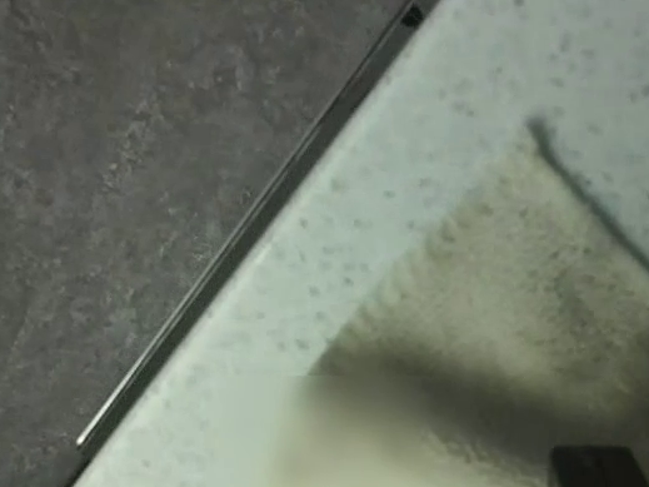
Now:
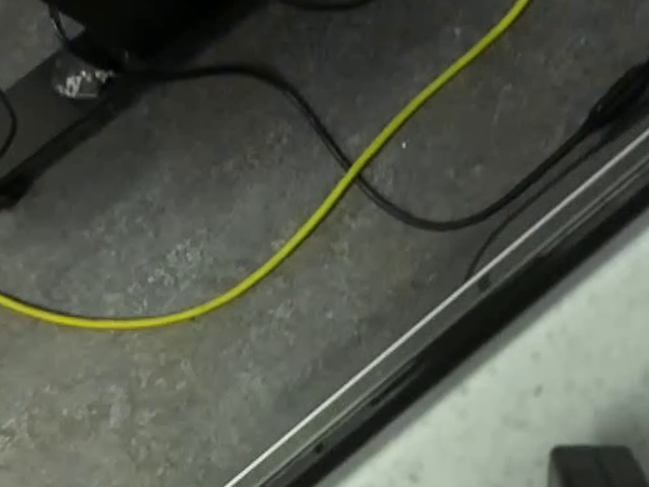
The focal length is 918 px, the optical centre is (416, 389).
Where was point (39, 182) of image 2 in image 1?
out of view
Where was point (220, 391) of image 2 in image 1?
[340, 30]
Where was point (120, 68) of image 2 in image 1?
out of view
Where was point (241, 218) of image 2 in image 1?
out of view
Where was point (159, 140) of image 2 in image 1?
out of view
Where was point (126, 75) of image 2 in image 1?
out of view
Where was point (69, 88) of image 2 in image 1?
out of view
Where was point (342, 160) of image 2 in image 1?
out of view
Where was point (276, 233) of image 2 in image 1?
out of view
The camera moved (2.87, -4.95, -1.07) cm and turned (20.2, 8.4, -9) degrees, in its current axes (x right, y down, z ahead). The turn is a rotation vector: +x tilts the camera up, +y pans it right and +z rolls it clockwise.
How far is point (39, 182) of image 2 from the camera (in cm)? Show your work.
Match in image 1: out of view, so can't triangulate
Depth by eye ≈ 105.5 cm
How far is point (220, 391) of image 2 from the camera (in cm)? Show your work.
Match in image 1: (340, 30)
Lens distortion: small
Without the rotation = (340, 30) rotated by (-20.2, -8.4, 9) degrees = (241, 349)
Parallax in y = 349 − 391 = -42 px
Pixels from centre = 349 − 389 = -40 px
Depth = (focal length × move down − pixels from centre × move ahead) / parallax = (918 × (-4.95) − (-40) × (-1.07)) / (-42) = (-4544.1 − 42.8) / (-42) = -4586.9 / (-42) = 109.2 cm
